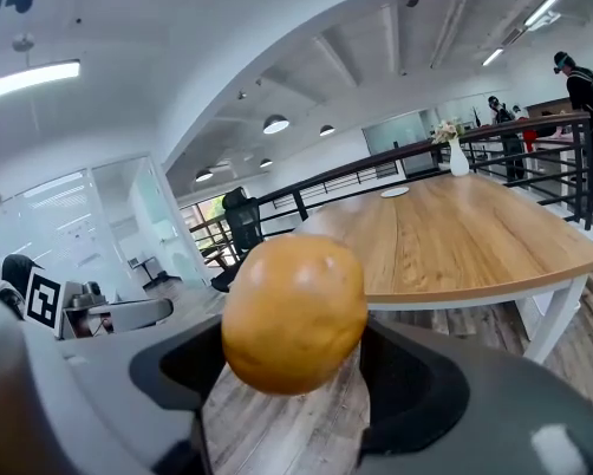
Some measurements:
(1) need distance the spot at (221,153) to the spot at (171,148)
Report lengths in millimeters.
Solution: 3588 millimeters
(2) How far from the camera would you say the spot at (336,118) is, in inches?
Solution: 193.0 inches
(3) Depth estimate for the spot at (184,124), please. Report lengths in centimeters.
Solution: 182.5 centimeters
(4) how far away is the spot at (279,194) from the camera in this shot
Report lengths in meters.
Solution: 1.666 meters
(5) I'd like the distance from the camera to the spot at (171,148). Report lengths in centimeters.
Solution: 211.2 centimeters
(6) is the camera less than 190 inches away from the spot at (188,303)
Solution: Yep
